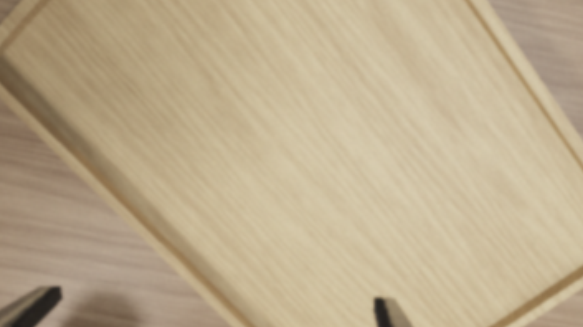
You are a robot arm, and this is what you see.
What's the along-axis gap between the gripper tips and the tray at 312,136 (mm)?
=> Around 172 mm to go.
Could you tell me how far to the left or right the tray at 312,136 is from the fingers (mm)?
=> 24 mm right, more or less.
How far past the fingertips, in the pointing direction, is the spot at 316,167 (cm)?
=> The spot at 316,167 is 17.2 cm ahead.
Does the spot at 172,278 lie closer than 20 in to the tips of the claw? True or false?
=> True
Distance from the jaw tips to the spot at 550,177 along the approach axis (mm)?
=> About 172 mm, forward only.
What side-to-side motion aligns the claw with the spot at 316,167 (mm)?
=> 26 mm right, more or less.
